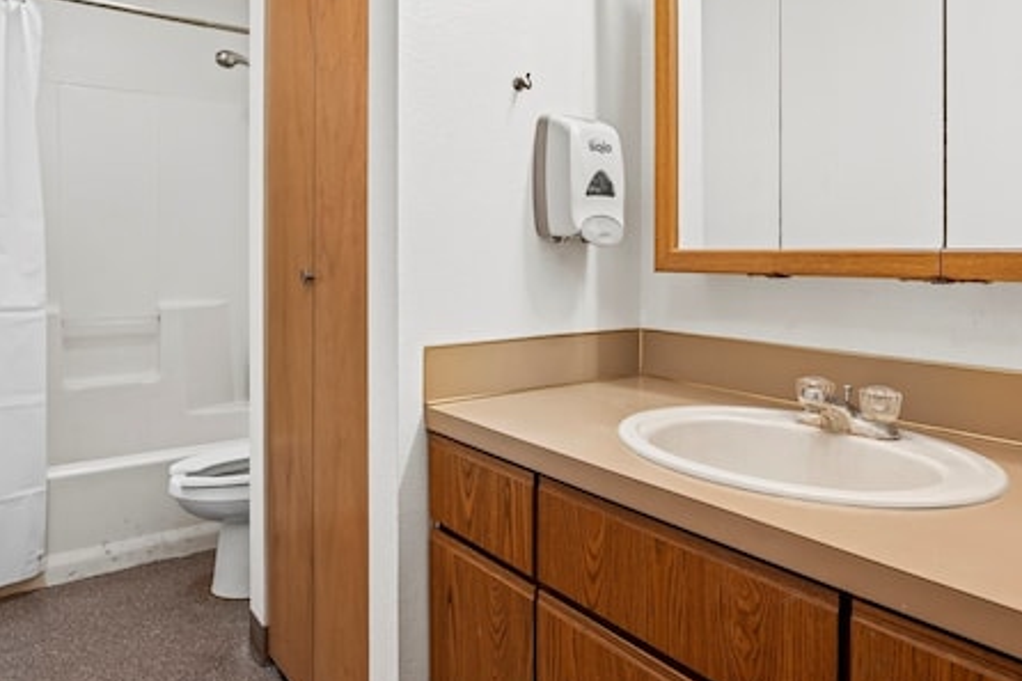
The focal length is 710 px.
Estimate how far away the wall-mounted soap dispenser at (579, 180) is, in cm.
149.6
